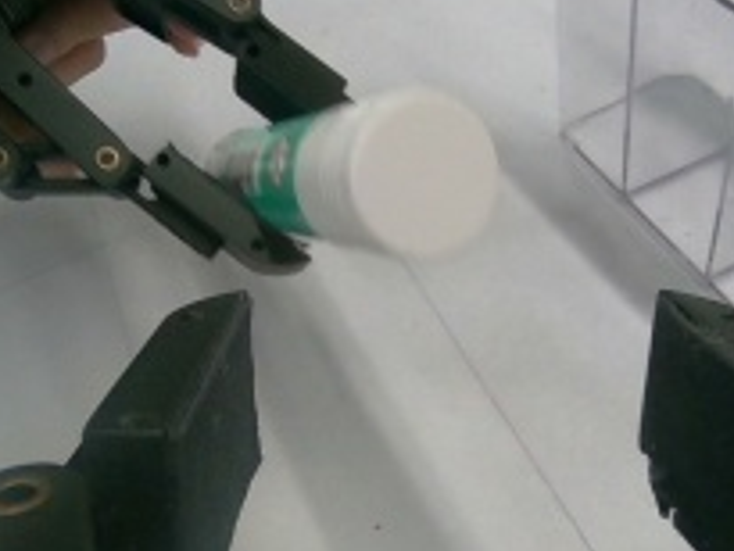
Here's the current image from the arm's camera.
Prompt: Along the viewing direction, how far away is the point at (646, 255)? Report lengths in metres.
Response: 0.234 m

Prompt: Depth of the point at (141, 409) from the viewer? Report lengths in metres.
Response: 0.072 m

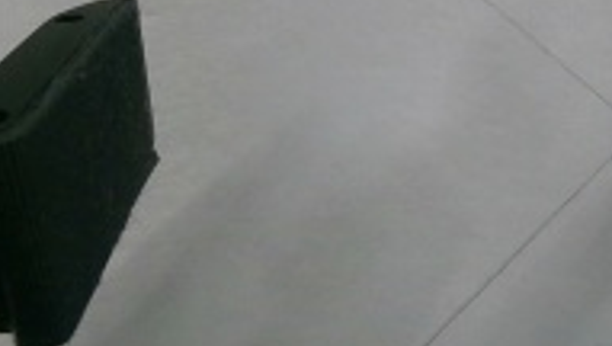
Prompt: Along the viewing direction, how far away is the point at (126, 238)? Report lengths in metres.
Response: 0.126 m

Prompt: Depth of the point at (498, 261) from the viewer? Report lengths in metres.
Response: 0.123 m

